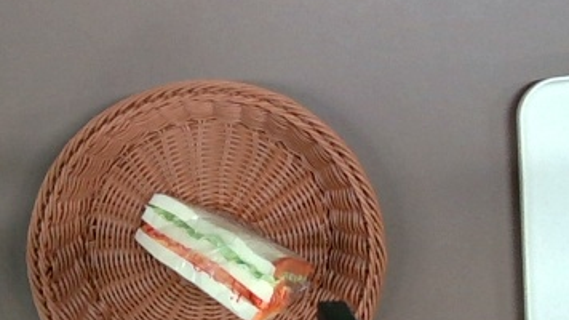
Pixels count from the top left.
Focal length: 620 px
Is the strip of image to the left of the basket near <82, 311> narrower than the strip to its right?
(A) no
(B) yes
B
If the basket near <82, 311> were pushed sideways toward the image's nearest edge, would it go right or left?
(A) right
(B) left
B
